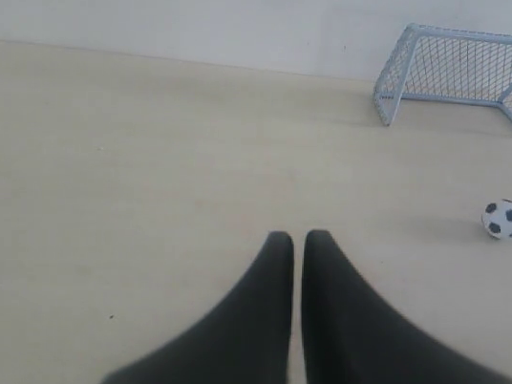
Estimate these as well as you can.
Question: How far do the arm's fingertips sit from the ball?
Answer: around 34.4 cm

